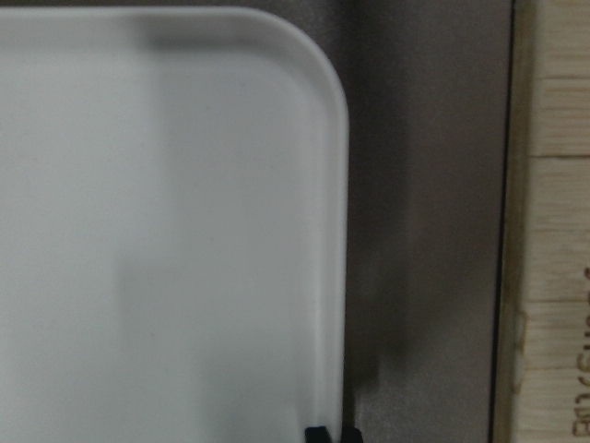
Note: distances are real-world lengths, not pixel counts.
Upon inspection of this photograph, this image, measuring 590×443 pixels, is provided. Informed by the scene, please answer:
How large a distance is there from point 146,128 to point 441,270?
11.1cm

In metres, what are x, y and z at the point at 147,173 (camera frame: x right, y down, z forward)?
(-0.050, -0.016, 0.143)

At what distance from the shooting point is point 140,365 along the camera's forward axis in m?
0.15

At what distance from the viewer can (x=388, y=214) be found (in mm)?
146

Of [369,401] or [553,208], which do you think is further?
[369,401]

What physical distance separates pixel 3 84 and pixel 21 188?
34mm

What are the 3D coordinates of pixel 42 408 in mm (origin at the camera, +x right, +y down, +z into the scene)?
(-92, 69, 155)

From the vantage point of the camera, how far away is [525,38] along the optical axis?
5.07 inches

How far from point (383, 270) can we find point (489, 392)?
61 mm

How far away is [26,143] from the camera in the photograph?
142mm

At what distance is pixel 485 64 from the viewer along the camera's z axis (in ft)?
0.46

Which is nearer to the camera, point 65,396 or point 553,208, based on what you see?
point 553,208

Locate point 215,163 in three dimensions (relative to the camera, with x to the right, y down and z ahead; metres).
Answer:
(-0.027, -0.019, 0.142)

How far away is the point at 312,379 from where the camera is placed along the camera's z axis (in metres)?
0.15

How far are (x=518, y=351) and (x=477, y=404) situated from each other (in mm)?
32

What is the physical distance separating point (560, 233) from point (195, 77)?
0.409ft

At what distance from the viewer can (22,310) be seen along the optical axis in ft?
0.49

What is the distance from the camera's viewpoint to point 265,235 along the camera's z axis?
0.14 metres

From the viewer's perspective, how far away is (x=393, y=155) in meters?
0.14

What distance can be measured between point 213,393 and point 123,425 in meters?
0.04
